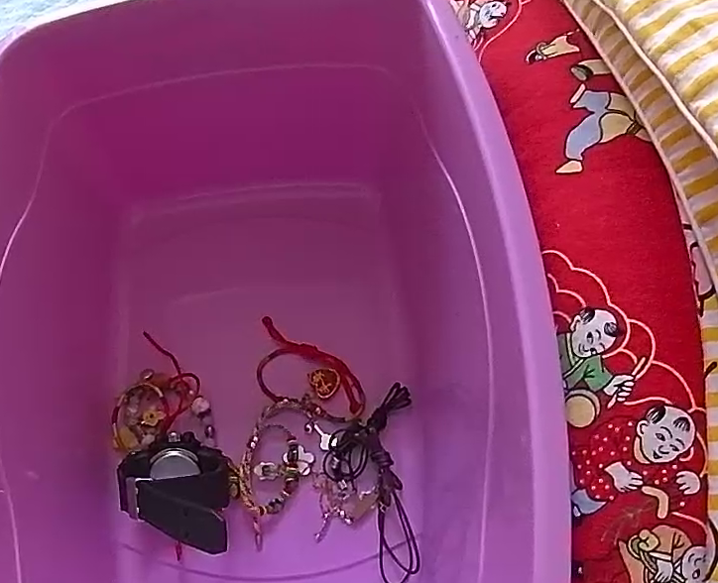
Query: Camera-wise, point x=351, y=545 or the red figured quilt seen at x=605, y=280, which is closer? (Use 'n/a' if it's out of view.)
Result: the red figured quilt seen at x=605, y=280
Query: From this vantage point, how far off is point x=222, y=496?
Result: approximately 33.5 cm
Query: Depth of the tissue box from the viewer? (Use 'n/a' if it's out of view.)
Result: n/a
